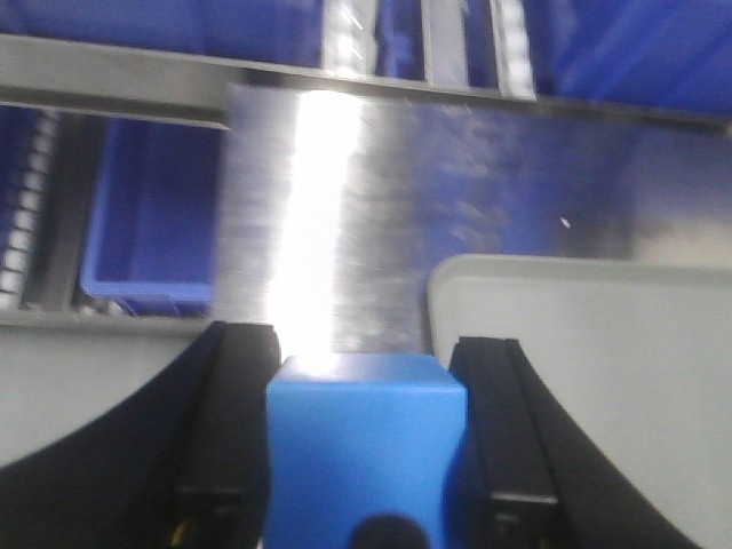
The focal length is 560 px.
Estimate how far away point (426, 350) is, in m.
0.355
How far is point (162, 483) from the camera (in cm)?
7.1
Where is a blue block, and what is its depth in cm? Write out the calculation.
Location: (364, 428)
Endpoints: (270, 451), (459, 451)
Span in the image = 459 - 270 = 189 px
Physical span: about 3.0 cm
Depth = focal length * physical span / span in the image = 560 * 3.0 / 189 = 8.9 cm
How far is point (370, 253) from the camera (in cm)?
38.3
